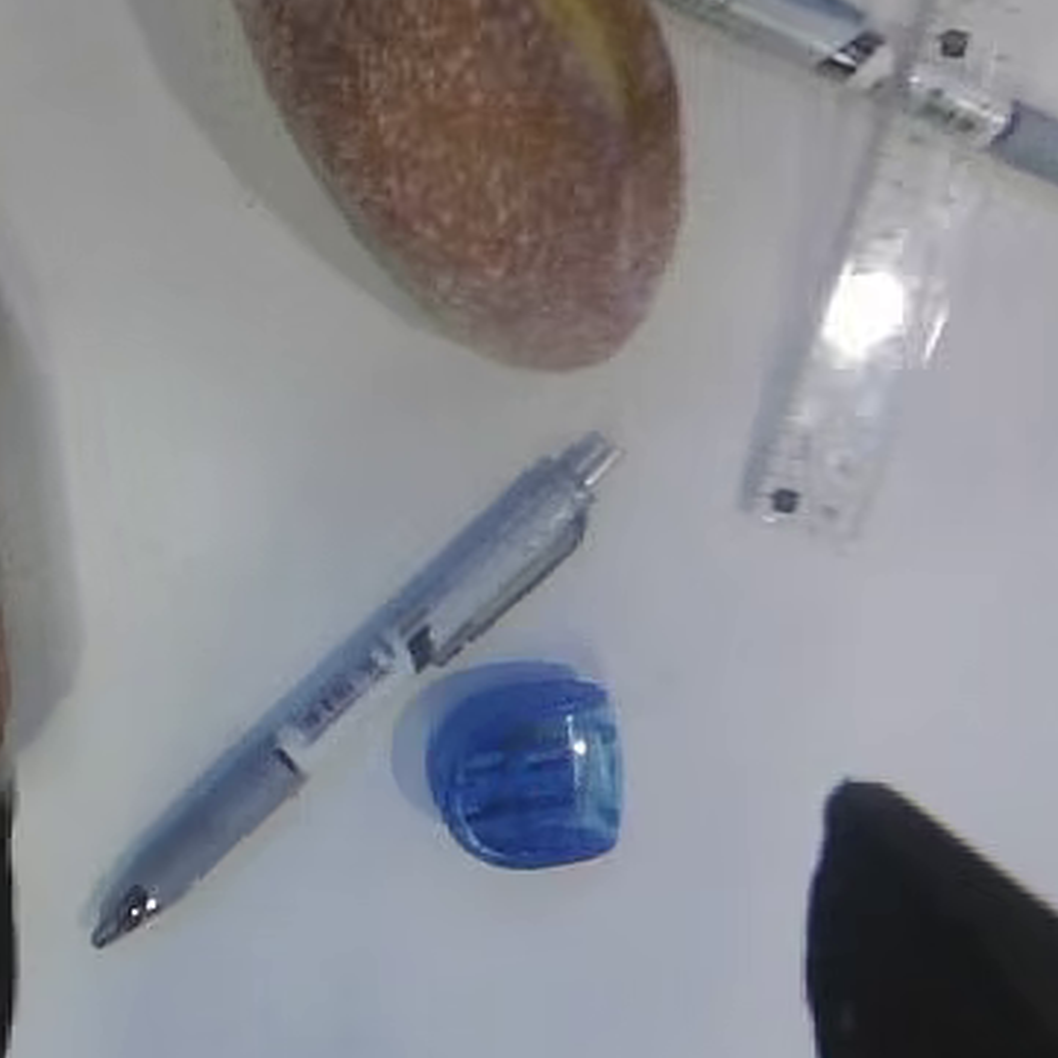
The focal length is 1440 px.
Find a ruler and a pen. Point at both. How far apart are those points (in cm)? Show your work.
Ruler: pixel (915, 206), depth ≈ 30.2 cm
Pen: pixel (359, 687), depth ≈ 29.1 cm
Difference in the image plane ≈ 15.2 cm
Depth difference = 30.2 - 29.1 = 1.1 cm
Distance = sqrt(difference in the image plane^2 + depth difference^2) = sqrt(15.2^2 + 1.1^2) = 15.2 cm
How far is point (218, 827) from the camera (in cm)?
29.4
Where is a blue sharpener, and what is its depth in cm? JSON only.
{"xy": [520, 763], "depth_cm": 29.2}
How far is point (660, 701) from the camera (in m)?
0.313
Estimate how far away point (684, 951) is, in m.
0.323
